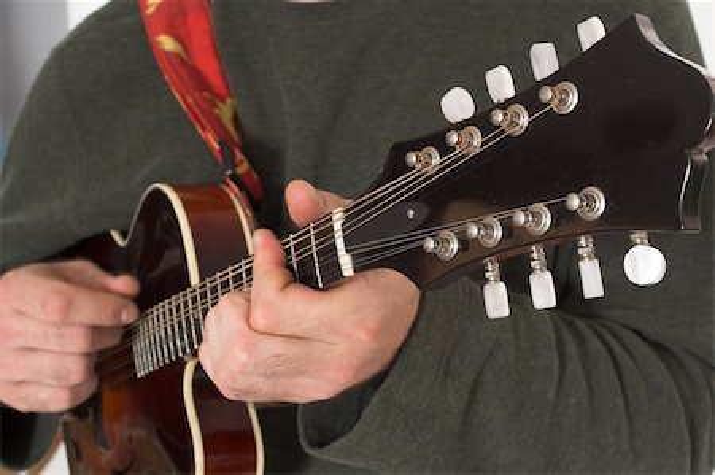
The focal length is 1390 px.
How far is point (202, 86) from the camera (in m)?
0.852
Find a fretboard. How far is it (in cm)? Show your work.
Position in the image: (196, 301)
Opposite edges: (132, 350), (340, 237)
Size in pixels = √((340 - 132)² + (350 - 237)²) = 237 px
Real size ≈ 13.0 cm
Distance from the camera = focal length × real size / size in pixels = 1390 × 13.0 / 237 = 76.2 cm
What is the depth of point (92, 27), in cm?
92.8
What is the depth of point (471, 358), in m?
0.702
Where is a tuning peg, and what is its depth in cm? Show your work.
Position in the image: (494, 291)
Opposite edges: (490, 259), (499, 316)
Size in pixels = √((499 - 490)² + (316 - 259)²) = 58 px
Real size ≈ 2.5 cm
Distance from the camera = focal length × real size / size in pixels = 1390 × 2.5 / 58 = 59.9 cm
